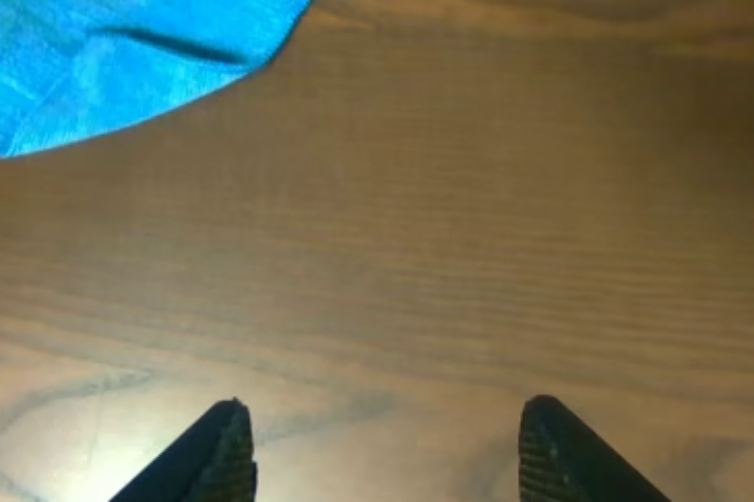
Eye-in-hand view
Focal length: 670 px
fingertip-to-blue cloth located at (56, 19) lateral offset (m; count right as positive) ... -0.16
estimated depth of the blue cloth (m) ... 0.34
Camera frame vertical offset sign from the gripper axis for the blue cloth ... up
